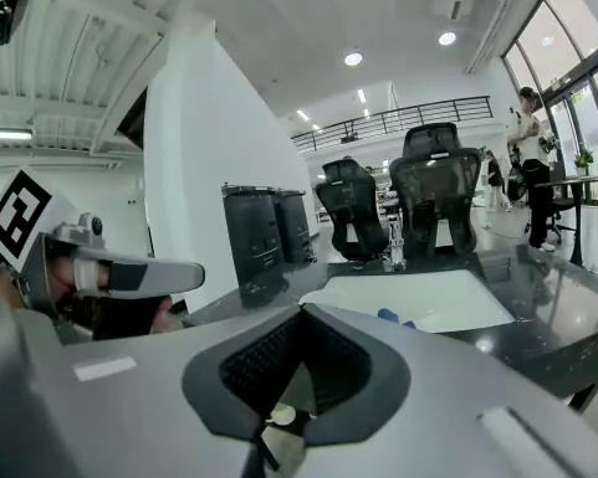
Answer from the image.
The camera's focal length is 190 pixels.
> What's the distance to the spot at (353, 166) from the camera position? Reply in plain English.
The distance from the camera to the spot at (353, 166) is 1249 millimeters.
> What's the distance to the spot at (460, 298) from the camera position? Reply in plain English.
The distance from the camera to the spot at (460, 298) is 351 millimeters.
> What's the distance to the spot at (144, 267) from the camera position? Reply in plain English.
The distance from the camera to the spot at (144, 267) is 120 millimeters.
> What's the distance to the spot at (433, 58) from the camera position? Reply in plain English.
The distance from the camera to the spot at (433, 58) is 3264 millimeters.
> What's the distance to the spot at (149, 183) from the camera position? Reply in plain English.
The distance from the camera to the spot at (149, 183) is 1378 millimeters.
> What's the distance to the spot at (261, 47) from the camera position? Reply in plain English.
The distance from the camera to the spot at (261, 47) is 3410 millimeters.
